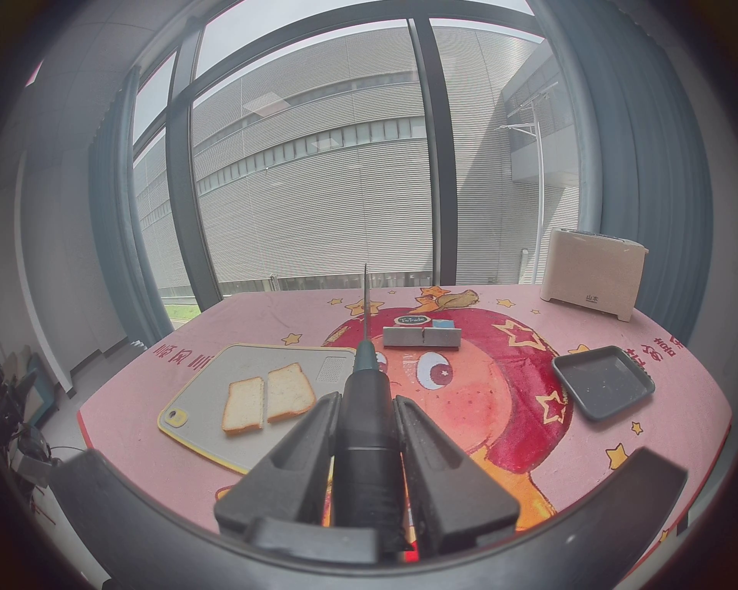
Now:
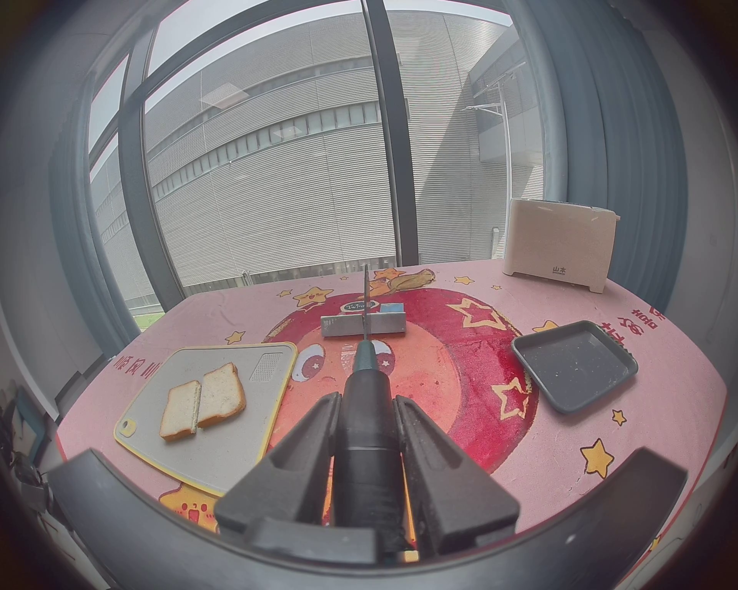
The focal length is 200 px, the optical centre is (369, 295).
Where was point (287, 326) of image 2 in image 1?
[345, 333]
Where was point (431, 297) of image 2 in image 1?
[477, 317]
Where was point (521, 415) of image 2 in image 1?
[560, 421]
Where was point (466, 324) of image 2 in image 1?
[511, 343]
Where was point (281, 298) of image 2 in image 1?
[332, 305]
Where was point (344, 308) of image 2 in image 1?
[398, 320]
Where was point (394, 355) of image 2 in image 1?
[451, 366]
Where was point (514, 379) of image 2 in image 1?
[554, 392]
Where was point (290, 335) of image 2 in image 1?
[350, 341]
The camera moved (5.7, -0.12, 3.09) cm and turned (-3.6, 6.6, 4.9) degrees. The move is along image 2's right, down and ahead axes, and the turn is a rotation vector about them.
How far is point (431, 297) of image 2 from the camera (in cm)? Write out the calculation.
In image 1: (477, 317)
Lens distortion: too large to triangulate
Depth by eye ≈ 33.8 cm
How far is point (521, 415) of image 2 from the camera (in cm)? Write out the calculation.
In image 1: (560, 421)
Lens distortion: too large to triangulate
Depth by eye ≈ 13.1 cm
